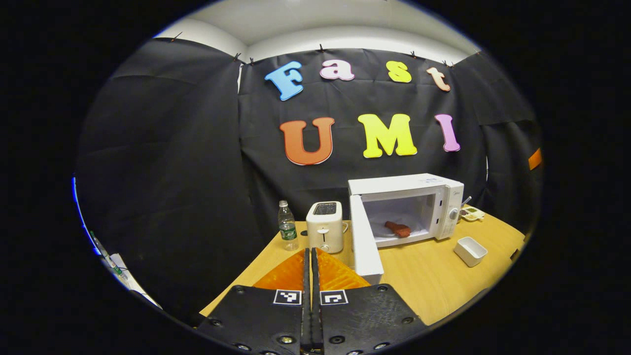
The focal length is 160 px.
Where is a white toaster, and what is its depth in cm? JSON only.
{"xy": [326, 226], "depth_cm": 45.4}
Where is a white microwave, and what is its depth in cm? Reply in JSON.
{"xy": [411, 185], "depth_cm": 43.7}
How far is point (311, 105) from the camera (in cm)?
80.5
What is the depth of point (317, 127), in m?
0.814
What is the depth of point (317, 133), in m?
0.815
